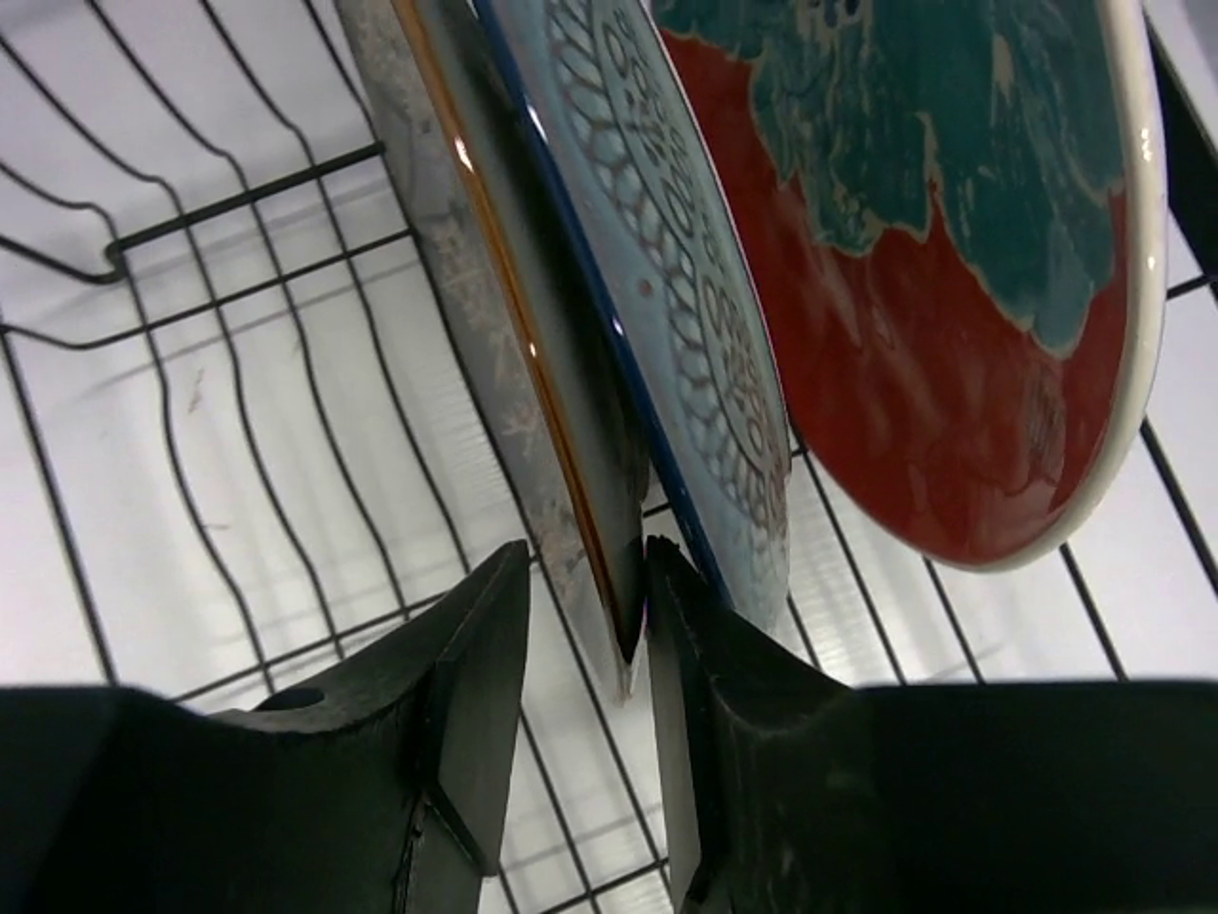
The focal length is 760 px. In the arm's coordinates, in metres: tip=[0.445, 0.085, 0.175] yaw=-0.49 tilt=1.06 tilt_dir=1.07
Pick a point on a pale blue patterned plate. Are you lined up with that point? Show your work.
Pale blue patterned plate: at (689, 336)
Spot straight below the gripper: (586, 559)
Error right in the picture: about 0.018 m
Error up in the picture: about 0.031 m
Picture right, in the arm's axes = (cos(yaw), sin(yaw)) = (cos(-0.49), sin(-0.49)) = (0.882, -0.471)
Picture up, in the arm's axes = (-sin(yaw), cos(yaw)) = (0.471, 0.882)
Move = error right * picture right + error up * picture up = 0.018 * (0.882, -0.471) + 0.031 * (0.471, 0.882) = (0.030, 0.019) m
New position = tip + move = (0.445, 0.085) + (0.030, 0.019) = (0.475, 0.104) m
Distance to move = sqrt(0.030^2 + 0.019^2) = 0.036 m
Lined up (within 0.02 m)? 0.036 >= 0.02, so no
